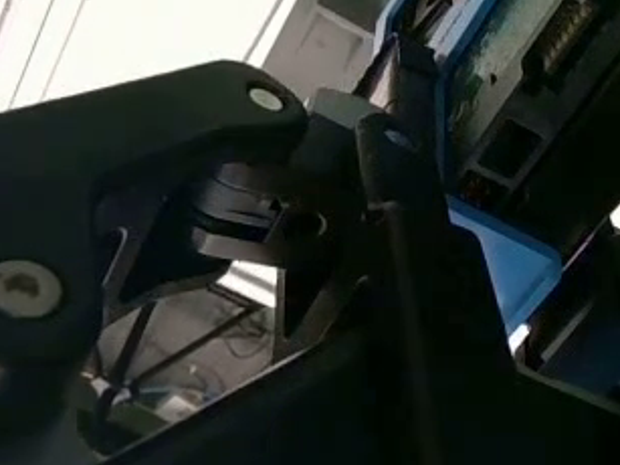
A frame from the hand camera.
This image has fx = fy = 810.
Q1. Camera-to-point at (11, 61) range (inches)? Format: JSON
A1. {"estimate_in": 21.5}

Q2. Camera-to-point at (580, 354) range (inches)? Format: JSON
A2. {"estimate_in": 4.5}

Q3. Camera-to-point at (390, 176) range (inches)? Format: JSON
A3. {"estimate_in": 4.2}

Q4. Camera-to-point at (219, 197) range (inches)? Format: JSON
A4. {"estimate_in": 4.2}

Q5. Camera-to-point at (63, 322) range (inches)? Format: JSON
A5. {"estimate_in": 2.8}

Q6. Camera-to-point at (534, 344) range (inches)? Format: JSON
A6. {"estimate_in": 5.0}

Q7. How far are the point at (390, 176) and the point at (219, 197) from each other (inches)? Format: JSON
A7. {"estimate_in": 0.9}

